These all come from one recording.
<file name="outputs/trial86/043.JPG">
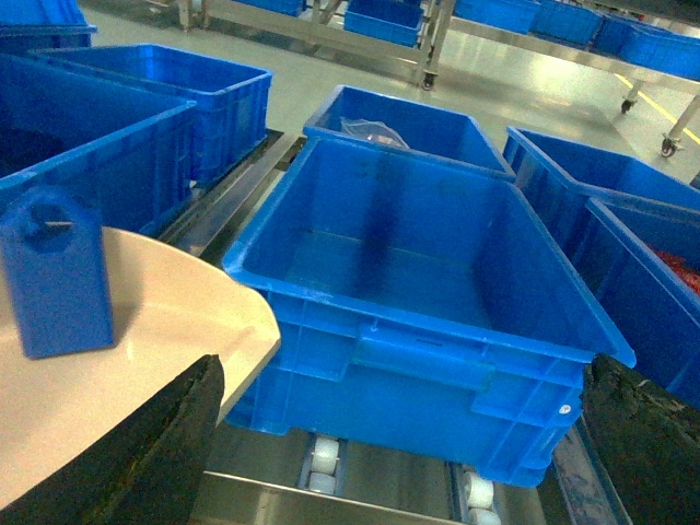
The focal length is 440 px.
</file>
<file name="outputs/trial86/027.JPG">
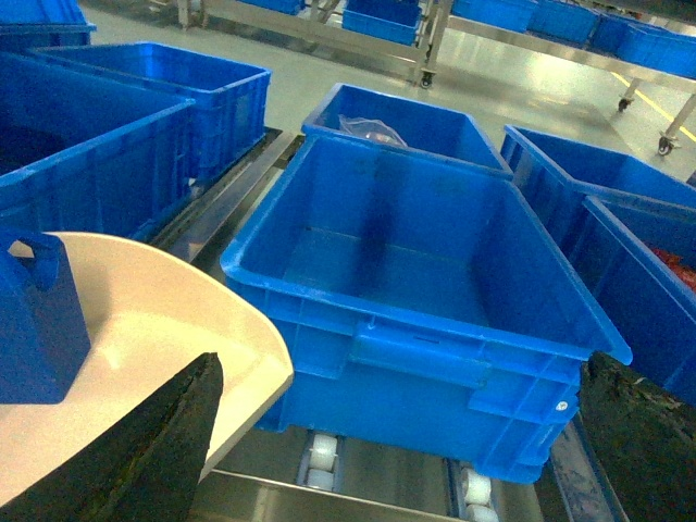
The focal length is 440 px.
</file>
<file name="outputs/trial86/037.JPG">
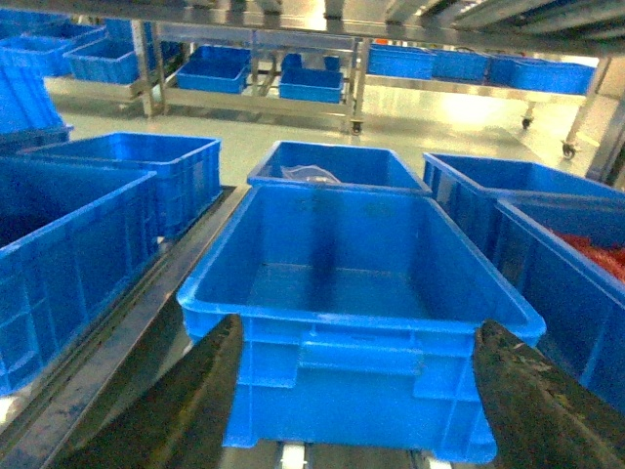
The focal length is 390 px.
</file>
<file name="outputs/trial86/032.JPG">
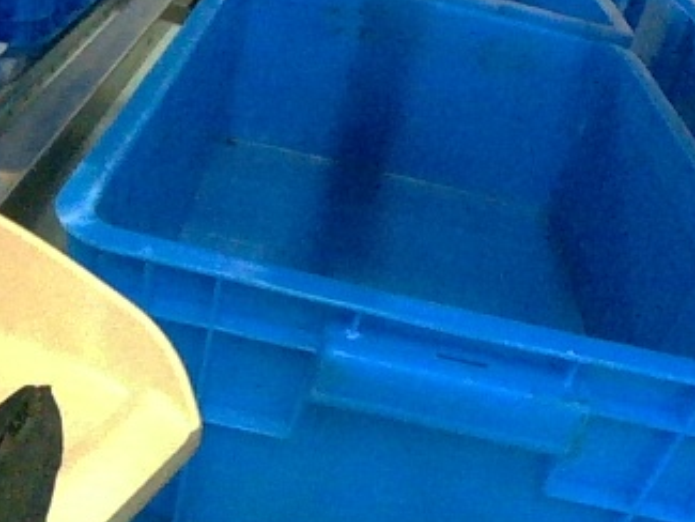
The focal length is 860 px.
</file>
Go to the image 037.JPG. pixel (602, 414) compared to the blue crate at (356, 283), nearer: Pixel (602, 414).
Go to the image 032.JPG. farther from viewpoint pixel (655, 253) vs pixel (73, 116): Pixel (73, 116).
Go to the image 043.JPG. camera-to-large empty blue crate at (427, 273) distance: 70.3 centimeters.
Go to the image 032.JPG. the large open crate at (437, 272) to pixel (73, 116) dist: 31.3 centimeters.
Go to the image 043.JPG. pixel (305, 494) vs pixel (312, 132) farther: Pixel (312, 132).
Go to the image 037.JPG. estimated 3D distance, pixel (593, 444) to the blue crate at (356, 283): 65.6 centimeters.
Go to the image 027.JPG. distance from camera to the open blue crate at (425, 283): 67.5 centimeters.
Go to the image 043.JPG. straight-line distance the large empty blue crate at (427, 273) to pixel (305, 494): 42.6 centimeters.
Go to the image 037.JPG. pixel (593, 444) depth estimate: 6.3 centimeters.
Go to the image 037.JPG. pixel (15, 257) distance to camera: 39.6 centimeters.
